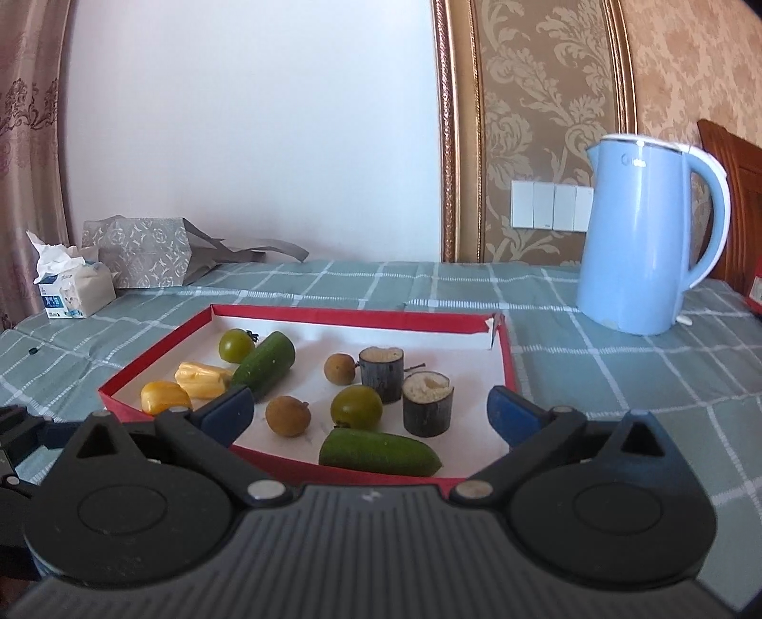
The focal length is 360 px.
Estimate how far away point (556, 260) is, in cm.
63.5
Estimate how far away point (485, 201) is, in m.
0.621
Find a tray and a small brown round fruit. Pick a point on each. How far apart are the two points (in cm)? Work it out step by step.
Tray: pixel (466, 346), depth ≈ 33.0 cm
Small brown round fruit: pixel (286, 415), depth ≈ 23.1 cm
Gap in the image plane ≈ 15.4 cm
Depth gap = 33.0 − 23.1 = 9.9 cm
Straight-line distance = √(gap in the image plane² + depth gap²) = √(15.4² + 9.9²) = 18.3 cm
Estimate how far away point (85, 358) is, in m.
0.336
